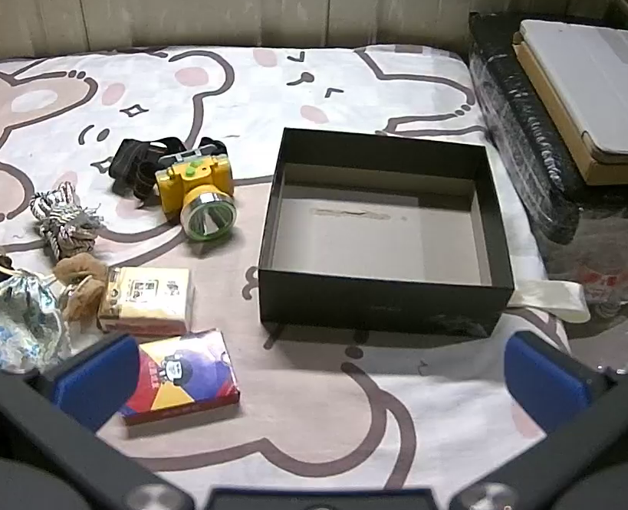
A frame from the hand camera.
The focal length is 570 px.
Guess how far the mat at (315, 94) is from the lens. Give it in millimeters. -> Depth: 686 mm.
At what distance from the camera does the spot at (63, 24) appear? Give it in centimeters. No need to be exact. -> Depth: 72 cm.
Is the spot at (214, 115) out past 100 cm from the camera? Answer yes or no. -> No.
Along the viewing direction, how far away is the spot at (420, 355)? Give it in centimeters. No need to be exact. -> 46 cm.
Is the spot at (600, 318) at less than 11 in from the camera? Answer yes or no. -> No.
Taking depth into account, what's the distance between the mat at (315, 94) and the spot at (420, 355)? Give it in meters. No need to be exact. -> Somewhere around 0.37 m.
